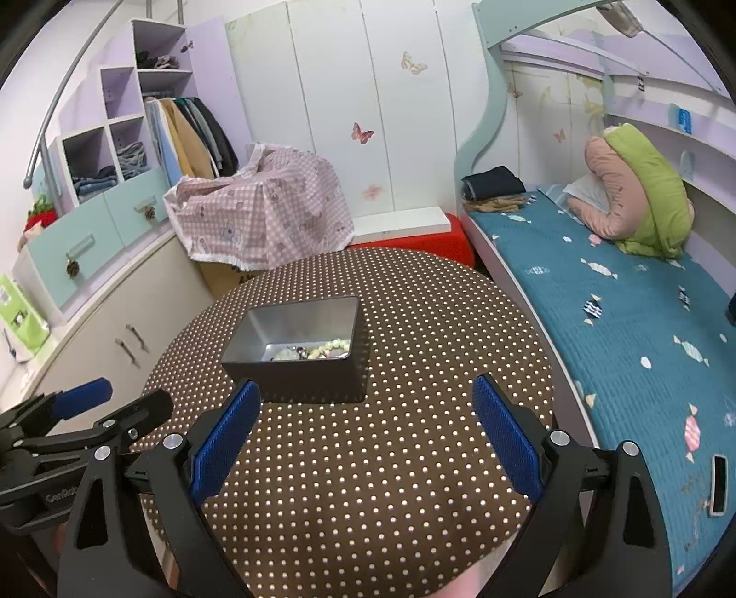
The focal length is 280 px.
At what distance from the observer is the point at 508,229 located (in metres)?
1.141

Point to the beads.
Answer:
(318, 352)

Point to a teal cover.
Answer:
(621, 331)

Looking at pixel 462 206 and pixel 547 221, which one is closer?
pixel 547 221

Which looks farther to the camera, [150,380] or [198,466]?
[150,380]

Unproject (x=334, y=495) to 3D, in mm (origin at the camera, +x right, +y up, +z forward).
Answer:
(-24, -162, 204)

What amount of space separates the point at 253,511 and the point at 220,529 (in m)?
0.043

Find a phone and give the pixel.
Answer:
(719, 483)

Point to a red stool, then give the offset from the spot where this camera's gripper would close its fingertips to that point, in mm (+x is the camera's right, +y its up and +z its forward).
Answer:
(428, 244), offset (331, 349, 1264)

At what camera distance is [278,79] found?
1.168 m

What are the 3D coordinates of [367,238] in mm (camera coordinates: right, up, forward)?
(24, 353, 1449)

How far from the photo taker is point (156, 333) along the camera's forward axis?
0.828 metres

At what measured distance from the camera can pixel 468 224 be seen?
143.5 centimetres

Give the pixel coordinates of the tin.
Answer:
(299, 380)

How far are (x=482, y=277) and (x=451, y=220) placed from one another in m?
1.265

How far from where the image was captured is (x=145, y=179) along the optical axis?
845mm

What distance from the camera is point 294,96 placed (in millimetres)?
1244

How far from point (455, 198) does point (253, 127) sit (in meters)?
1.291

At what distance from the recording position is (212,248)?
1.001 m

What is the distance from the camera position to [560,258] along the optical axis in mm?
898

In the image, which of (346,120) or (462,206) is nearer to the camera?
(346,120)

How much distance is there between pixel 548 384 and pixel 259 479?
0.994 ft
